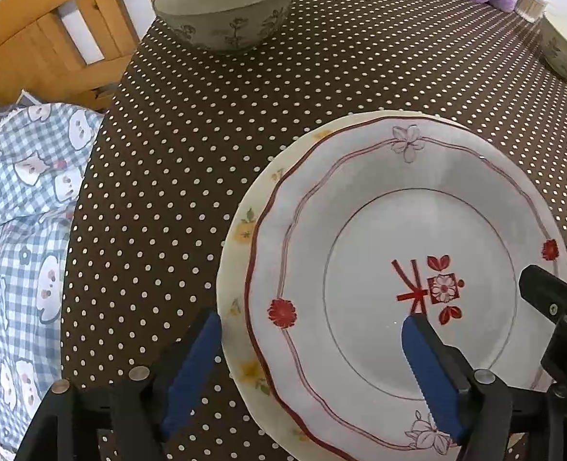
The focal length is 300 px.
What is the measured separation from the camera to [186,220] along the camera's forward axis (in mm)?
174

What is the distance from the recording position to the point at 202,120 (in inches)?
7.83

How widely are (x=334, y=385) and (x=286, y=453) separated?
2.26 inches

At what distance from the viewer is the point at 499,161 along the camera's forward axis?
136mm

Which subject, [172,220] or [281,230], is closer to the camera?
[281,230]

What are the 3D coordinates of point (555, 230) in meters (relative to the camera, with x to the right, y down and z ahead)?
(0.160, 0.000, 0.121)

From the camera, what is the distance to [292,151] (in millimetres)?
148

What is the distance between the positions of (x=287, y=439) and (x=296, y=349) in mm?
41

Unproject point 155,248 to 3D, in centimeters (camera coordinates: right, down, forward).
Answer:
(-7.8, 1.1, 16.8)

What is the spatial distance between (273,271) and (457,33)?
350 millimetres

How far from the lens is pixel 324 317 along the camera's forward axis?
134 millimetres

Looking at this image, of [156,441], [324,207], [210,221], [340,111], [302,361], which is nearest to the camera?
[156,441]

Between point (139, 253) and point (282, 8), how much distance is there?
0.20 m

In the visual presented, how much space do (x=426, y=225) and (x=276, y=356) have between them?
104mm

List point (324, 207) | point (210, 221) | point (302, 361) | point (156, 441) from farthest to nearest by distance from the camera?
point (210, 221) > point (324, 207) > point (302, 361) > point (156, 441)

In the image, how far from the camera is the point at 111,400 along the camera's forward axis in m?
0.06

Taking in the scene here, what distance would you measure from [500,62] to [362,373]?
0.36m

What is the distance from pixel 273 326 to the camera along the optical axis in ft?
0.41

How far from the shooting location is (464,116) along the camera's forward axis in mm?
204

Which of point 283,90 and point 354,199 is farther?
point 283,90

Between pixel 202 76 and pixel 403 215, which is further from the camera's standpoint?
pixel 202 76

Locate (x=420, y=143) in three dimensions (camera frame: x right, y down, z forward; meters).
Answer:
(0.075, -0.049, 0.146)

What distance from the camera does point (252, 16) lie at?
0.536 ft
